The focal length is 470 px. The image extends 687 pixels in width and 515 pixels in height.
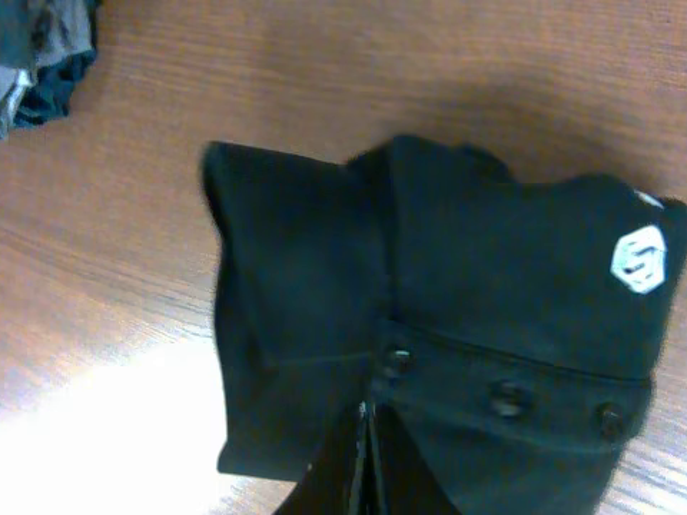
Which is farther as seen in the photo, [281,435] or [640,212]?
[281,435]

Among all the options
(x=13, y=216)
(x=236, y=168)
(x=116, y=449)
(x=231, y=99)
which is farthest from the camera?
(x=13, y=216)

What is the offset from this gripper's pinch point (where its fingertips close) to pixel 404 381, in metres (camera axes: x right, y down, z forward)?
(0.019, 0.014, 0.085)

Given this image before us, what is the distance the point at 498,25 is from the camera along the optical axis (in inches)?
9.71

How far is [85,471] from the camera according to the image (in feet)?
1.296

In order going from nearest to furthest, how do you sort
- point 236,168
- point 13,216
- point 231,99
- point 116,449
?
1. point 236,168
2. point 231,99
3. point 116,449
4. point 13,216

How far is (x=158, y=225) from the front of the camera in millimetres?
357

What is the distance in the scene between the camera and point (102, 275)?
0.384 meters

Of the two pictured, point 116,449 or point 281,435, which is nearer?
point 281,435

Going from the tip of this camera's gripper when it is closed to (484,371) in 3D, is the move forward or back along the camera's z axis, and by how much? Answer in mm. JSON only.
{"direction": "forward", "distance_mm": 82}

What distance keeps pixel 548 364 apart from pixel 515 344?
15 millimetres

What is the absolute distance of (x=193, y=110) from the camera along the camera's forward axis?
1.123ft

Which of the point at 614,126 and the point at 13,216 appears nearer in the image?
the point at 614,126

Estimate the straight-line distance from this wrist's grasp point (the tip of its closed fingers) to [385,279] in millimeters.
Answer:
104

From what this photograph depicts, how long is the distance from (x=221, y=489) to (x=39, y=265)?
25.7 centimetres

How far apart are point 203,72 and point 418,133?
172 millimetres

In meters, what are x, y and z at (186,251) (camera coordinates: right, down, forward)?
(-0.114, -0.005, 0.345)

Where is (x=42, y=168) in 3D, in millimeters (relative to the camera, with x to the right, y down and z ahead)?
(-265, -79, 420)

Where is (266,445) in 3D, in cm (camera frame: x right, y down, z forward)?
(-3.6, 8.9, 22.0)

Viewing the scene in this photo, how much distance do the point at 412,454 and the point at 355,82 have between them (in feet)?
0.838

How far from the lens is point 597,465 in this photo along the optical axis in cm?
18.1

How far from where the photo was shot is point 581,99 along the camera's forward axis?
0.750 feet

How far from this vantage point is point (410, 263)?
0.188m

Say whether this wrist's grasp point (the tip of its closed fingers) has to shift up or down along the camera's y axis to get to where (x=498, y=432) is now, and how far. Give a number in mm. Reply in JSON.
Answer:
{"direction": "down", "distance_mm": 33}

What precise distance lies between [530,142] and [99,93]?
34.0 centimetres

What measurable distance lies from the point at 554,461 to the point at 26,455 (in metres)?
0.456

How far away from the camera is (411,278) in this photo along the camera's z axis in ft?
0.615
